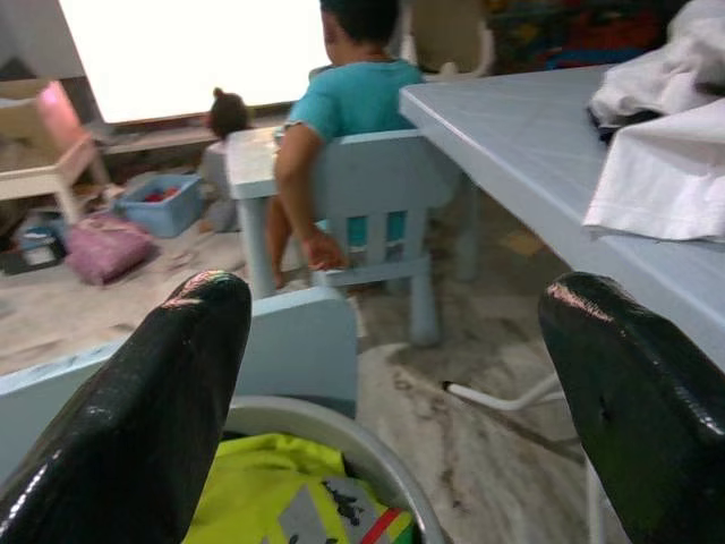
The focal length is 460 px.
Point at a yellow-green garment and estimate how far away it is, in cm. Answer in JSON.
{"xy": [278, 487], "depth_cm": 29.3}
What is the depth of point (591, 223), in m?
0.314
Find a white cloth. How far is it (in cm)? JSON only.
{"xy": [660, 189], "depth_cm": 30.8}
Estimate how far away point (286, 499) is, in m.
0.282
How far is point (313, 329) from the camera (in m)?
0.432
